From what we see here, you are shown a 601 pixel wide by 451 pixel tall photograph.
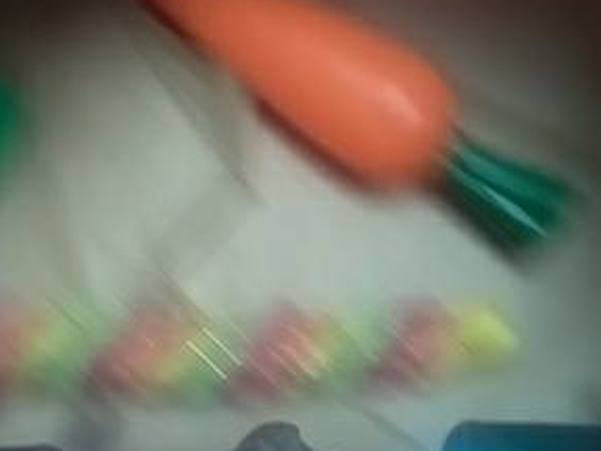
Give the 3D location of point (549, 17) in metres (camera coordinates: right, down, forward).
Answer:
(0.066, -0.055, 0.187)

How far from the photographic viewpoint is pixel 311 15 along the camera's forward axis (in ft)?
0.544

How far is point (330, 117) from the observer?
166 mm

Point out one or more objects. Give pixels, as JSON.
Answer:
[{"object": "rope toy", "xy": [201, 345]}]

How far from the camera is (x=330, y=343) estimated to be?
0.549ft

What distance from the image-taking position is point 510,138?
18.0 cm

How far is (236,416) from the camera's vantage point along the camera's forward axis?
0.533ft

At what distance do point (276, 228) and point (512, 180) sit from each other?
0.060 meters

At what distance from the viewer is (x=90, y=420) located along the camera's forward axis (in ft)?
0.522

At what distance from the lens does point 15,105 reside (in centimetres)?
17.1

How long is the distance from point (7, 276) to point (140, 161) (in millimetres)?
44

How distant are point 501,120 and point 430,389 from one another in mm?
70

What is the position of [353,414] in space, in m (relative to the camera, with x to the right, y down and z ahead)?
(0.013, 0.045, 0.165)

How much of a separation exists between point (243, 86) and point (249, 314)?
0.057m

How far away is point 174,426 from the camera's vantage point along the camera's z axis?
161 millimetres
